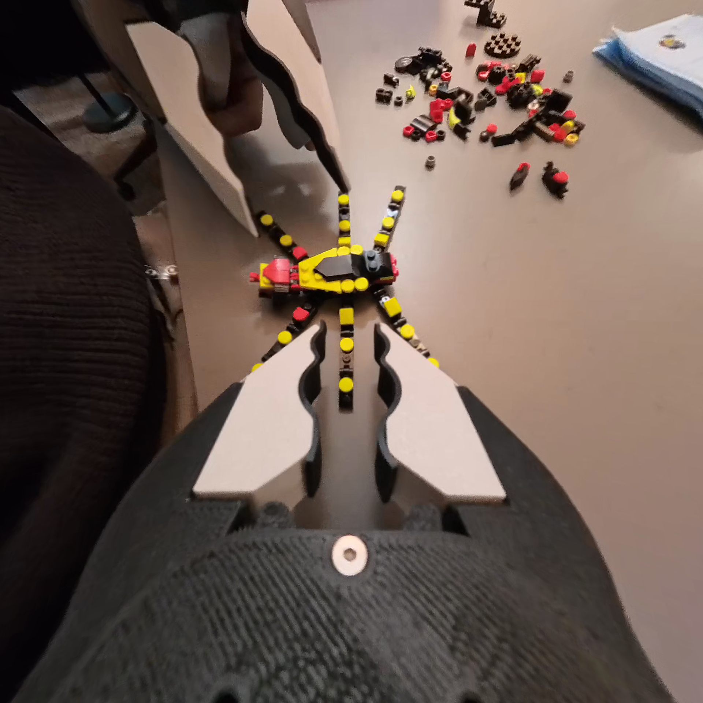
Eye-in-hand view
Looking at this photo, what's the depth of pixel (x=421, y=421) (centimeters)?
About 8.1 centimeters.

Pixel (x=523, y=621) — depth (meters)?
About 0.043 meters.

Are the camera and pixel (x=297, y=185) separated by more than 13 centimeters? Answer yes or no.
Yes.

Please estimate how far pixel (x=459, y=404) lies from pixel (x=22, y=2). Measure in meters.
About 0.400 meters.

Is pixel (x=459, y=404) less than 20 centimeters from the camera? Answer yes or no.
Yes.

